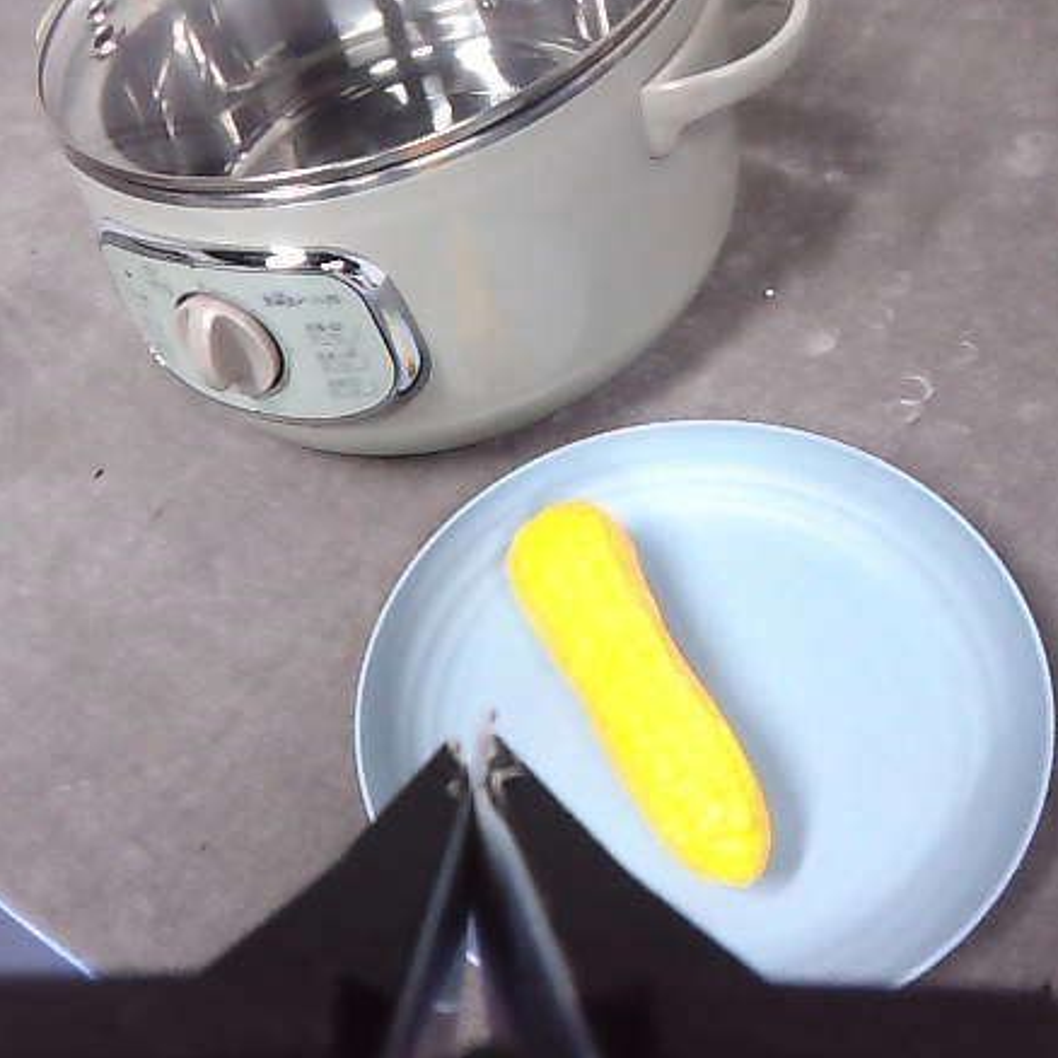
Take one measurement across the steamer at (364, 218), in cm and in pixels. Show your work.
True span ≈ 22.1 cm
Edge pixels: (92, 218), (730, 218)
Span in the image = 730 - 92 = 638 px
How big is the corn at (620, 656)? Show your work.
True span ≈ 13.1 cm
Edge pixels: (542, 509), (743, 887)
Span in the image = √((743 - 542)² + (887 - 509)²) = 428 px
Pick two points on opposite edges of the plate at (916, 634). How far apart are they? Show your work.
True span ≈ 19.9 cm
Edge pixels: (419, 554), (1044, 807)
Span in the image = √((1044 - 419)² + (807 - 554)²) = 674 px
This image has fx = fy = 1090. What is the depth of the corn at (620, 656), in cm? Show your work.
Depth = focal length · true span / span in the image = 1090 · 13.1 / 428 = 33.4 cm
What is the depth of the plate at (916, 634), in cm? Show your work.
Depth = focal length · true span / span in the image = 1090 · 19.9 / 674 = 32.2 cm
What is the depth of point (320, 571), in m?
0.409
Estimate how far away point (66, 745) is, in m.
0.391
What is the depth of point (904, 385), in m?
0.395
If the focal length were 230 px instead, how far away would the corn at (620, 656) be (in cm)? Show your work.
Depth = focal length · true span / span in the image = 230 · 13.1 / 428 = 7.0 cm
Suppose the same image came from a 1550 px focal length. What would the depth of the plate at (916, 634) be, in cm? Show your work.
Depth = focal length · true span / span in the image = 1550 · 19.9 / 674 = 45.8 cm
